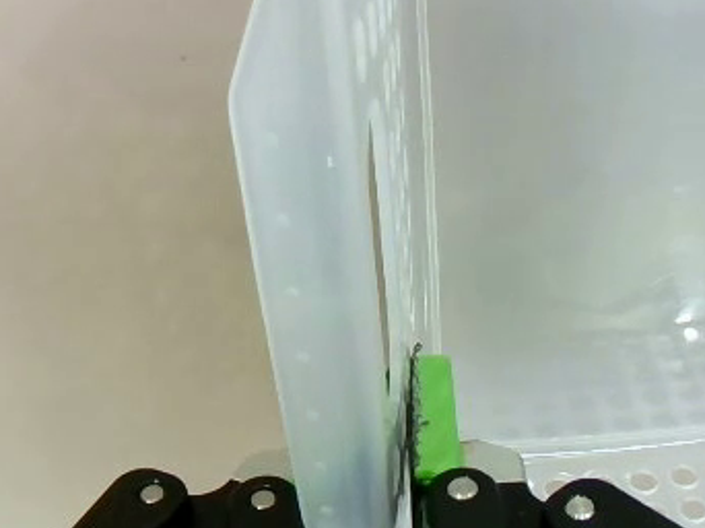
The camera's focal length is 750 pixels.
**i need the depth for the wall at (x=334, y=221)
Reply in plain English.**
The z-distance from the camera to the wall at (x=334, y=221) is 8.6cm.

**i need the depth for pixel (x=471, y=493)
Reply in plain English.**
The z-distance from the camera to pixel (x=471, y=493) is 10.4cm.

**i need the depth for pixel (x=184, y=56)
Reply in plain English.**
The z-distance from the camera to pixel (x=184, y=56) is 17.1cm.

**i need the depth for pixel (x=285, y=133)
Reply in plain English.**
The z-distance from the camera to pixel (x=285, y=133) is 8.0cm.

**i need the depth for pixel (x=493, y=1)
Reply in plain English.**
The z-distance from the camera to pixel (x=493, y=1) is 15.4cm.

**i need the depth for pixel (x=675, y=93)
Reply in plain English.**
The z-distance from the camera to pixel (x=675, y=93) is 16.1cm.

